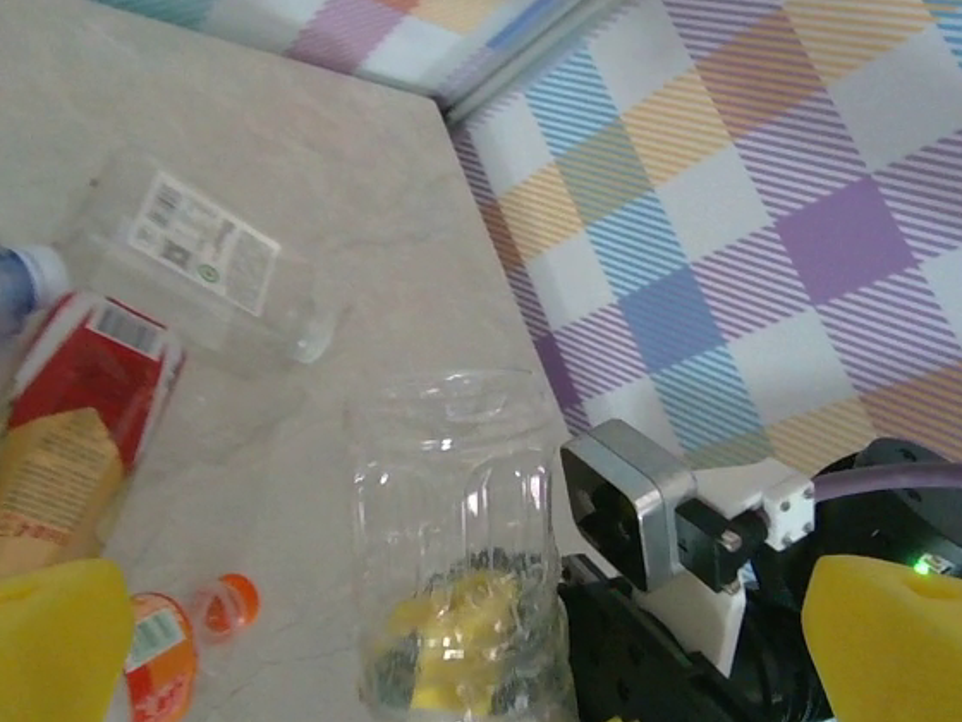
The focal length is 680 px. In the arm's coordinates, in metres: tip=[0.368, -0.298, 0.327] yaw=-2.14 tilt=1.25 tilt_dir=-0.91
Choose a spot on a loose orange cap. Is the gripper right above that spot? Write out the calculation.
Loose orange cap: pixel (239, 609)
Where the gripper would land: below the image
Offset right in the image ≈ 0.108 m
Offset up in the image ≈ 0.072 m
Image right, in the arm's axes = (cos(yaw), sin(yaw)) = (cos(-2.14), sin(-2.14)) = (-0.539, -0.842)
Image up, in the arm's axes = (-sin(yaw), cos(yaw)) = (0.842, -0.539)
Move = offset right · image right + offset up · image up = 0.108 · (-0.539, -0.842) + 0.072 · (0.842, -0.539) = (0.002, -0.130) m
Goal = tip + move = (0.368, -0.298) + (0.002, -0.130) = (0.370, -0.428) m
Distance to move = √(0.002² + (-0.130)²) = 0.130 m
Lined up (within 0.02 m)? 0.130 ≥ 0.02, so no
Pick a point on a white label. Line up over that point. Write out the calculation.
White label: pixel (196, 253)
Where the gripper would land: below the image
Offset right in the image ≈ 0.023 m
Offset up in the image ≈ 0.248 m
Image right, in the arm's axes = (cos(yaw), sin(yaw)) = (cos(-2.14), sin(-2.14)) = (-0.539, -0.842)
Image up, in the arm's axes = (-sin(yaw), cos(yaw)) = (0.842, -0.539)
Move = offset right · image right + offset up · image up = 0.023 · (-0.539, -0.842) + 0.248 · (0.842, -0.539) = (0.196, -0.153) m
Goal = tip + move = (0.368, -0.298) + (0.196, -0.153) = (0.564, -0.451) m
Distance to move = √(0.196² + (-0.153)²) = 0.249 m
Lined up before the move (within 0.02 m)? 0.249 ≥ 0.02, so no
